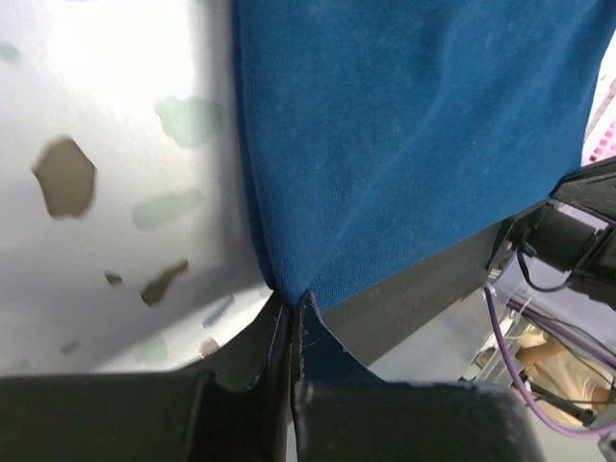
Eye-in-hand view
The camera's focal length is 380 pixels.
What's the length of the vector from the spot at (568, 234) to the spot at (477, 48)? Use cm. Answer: 33.6 cm.
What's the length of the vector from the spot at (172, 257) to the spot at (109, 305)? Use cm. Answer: 2.3 cm.
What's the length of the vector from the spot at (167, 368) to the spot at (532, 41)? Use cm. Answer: 23.5 cm.
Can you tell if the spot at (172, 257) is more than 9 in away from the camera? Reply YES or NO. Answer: NO.
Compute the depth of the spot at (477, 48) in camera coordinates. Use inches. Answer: 6.7 in.
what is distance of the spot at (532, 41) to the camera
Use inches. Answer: 7.6 in.
